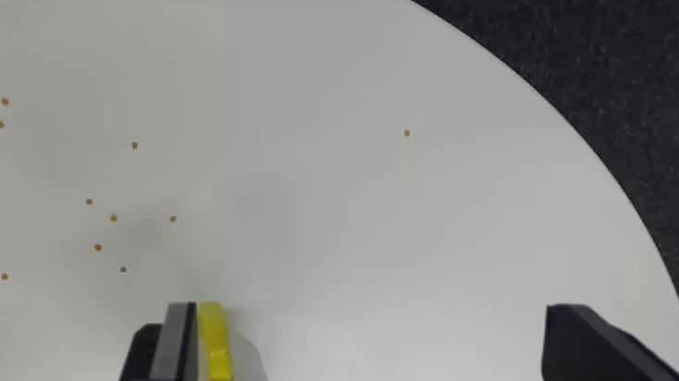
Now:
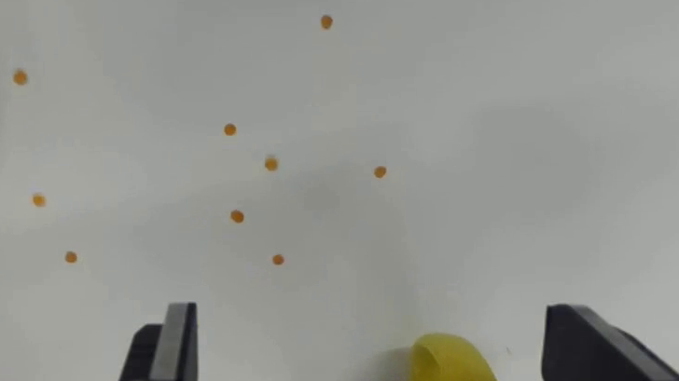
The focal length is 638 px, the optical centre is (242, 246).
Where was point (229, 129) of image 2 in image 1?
[88, 201]
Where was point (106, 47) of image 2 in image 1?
[18, 163]
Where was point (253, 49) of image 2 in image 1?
[97, 160]
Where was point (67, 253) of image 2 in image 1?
[2, 274]
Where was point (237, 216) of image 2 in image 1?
[97, 247]
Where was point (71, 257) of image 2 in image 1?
[4, 277]
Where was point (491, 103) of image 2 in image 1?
[226, 180]
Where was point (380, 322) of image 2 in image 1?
[184, 300]
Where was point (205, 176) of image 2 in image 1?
[78, 227]
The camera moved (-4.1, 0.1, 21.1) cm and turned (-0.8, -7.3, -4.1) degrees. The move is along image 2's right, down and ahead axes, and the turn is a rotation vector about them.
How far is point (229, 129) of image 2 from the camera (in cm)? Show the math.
Match in image 1: (88, 201)
Lens distortion: small
With the camera's turn undone = (88, 201) rotated by (0.8, 7.3, 4.1) degrees = (176, 185)
Shift in y = 185 - 129 = 56 px
Pixels from centre = 185 - 246 = -61 px
Depth = (focal length × move down - pixels from centre × move ahead) / shift = (638 × 0.1 - (-61) × 21.1) / 56 = (63.8 - (-1287.1)) / 56 = 1350.9 / 56 = 24.1 cm
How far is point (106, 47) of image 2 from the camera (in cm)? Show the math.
Match in image 1: (18, 163)
Lens distortion: small
With the camera's turn undone = (18, 163) rotated by (0.8, 7.3, 4.1) degrees = (112, 145)
Shift in y = 145 - 47 = 98 px
Pixels from centre = 145 - 246 = -101 px
Depth = (focal length × move down - pixels from centre × move ahead) / shift = (638 × 0.1 - (-101) × 21.1) / 98 = (63.8 - (-2131.1)) / 98 = 2194.9 / 98 = 22.4 cm
